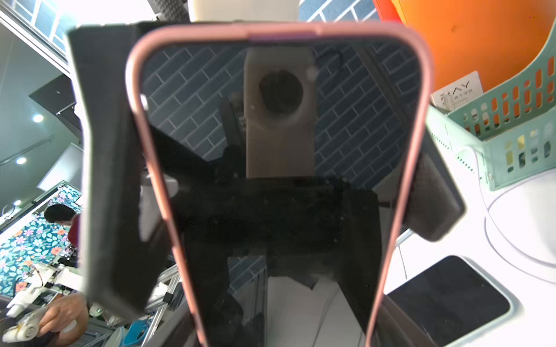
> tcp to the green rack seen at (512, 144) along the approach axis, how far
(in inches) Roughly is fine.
7 in
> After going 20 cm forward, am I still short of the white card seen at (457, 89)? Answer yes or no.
Yes
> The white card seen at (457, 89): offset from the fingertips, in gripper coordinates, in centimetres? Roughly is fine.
28 cm to the right, 7 cm up, 28 cm forward
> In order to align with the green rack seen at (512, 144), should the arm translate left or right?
Right
